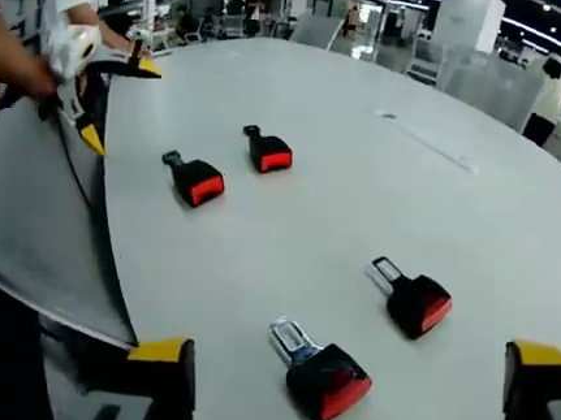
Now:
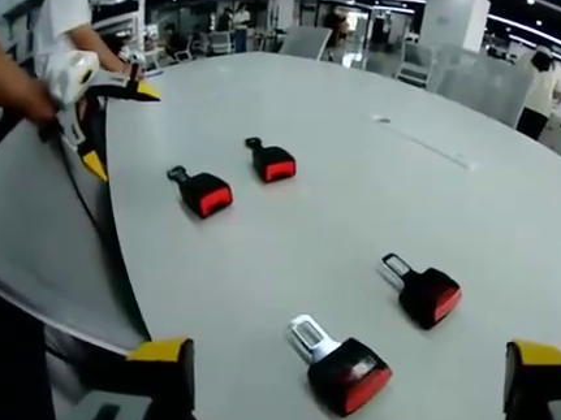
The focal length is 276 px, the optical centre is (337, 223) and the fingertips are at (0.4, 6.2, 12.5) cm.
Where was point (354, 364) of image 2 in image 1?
[334, 371]
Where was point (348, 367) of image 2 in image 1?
[328, 374]
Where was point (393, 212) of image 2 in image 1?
[389, 213]
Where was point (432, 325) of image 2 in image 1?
[419, 335]
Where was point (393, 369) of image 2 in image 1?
[373, 380]
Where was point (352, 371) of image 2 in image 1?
[331, 378]
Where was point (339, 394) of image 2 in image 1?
[316, 401]
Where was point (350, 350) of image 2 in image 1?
[331, 356]
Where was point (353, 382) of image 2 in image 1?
[331, 390]
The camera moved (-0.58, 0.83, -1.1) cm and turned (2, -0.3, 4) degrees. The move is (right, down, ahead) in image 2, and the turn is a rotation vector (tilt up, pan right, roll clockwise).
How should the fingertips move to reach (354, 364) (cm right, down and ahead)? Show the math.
Same point in image 1: (334, 371)
Lens distortion: too large to triangulate
Estimated depth: about 17.7 cm
Right of the camera: about 1.2 cm
Down from the camera: about 10.1 cm
Offset = (right, down, depth) - fingertips = (1.2, 10.1, 17.7) - (0.4, 6.2, 12.5) = (0.8, 3.9, 5.2) cm
If I closed now, would that point be between the fingertips? no
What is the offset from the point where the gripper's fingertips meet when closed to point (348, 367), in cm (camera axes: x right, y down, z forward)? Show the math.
Same point in image 1: (328, 374)
Lens distortion: too large to triangulate
Estimated depth: about 17.6 cm
Right of the camera: about 0.8 cm
Down from the camera: about 10.3 cm
Offset = (right, down, depth) - fingertips = (0.8, 10.3, 17.6) - (0.4, 6.2, 12.5) = (0.4, 4.1, 5.1) cm
If I closed now, would that point be between the fingertips? no
